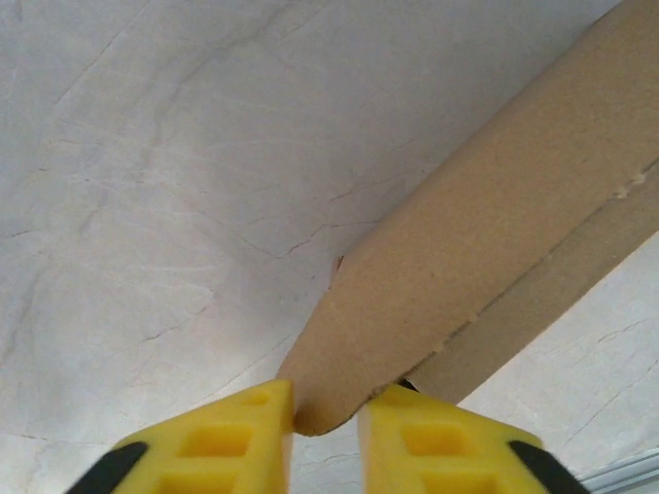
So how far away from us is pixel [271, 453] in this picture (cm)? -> 6.2 cm from the camera.
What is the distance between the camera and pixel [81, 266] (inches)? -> Approximately 10.0 in.
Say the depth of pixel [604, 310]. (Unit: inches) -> 10.2 in.
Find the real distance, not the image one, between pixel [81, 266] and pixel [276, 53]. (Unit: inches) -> They're about 7.0 in apart.
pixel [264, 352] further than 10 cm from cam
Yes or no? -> Yes
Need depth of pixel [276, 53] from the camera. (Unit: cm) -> Looks like 23.3 cm.
